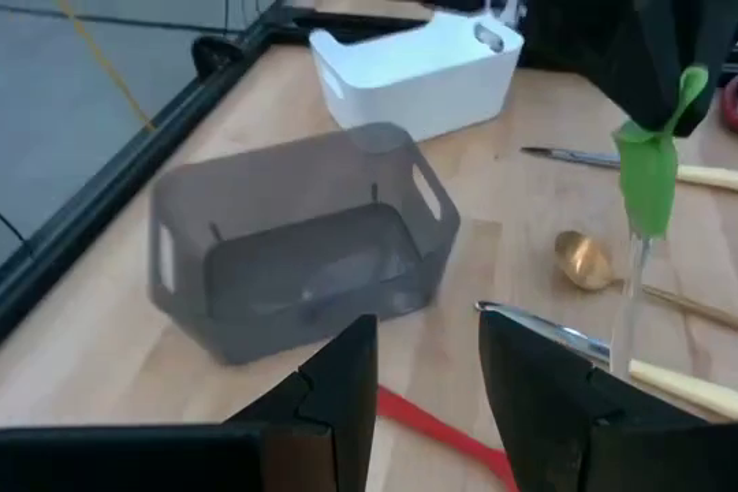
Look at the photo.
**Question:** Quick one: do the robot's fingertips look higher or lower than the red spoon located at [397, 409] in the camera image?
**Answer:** higher

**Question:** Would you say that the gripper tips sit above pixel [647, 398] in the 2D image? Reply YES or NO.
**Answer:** YES

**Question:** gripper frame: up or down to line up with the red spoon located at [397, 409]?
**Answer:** down

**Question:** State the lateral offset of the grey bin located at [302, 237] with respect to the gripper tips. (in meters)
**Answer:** 0.081 m to the left

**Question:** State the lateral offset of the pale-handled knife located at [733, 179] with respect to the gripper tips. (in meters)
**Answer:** 0.306 m to the right

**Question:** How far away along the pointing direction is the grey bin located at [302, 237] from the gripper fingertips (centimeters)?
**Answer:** 26.8 cm

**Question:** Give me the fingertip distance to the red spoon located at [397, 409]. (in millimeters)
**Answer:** 185 mm

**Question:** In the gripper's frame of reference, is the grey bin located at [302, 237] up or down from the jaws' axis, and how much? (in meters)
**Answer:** 0.065 m down

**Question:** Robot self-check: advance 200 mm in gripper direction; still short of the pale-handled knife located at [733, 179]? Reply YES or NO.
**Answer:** YES

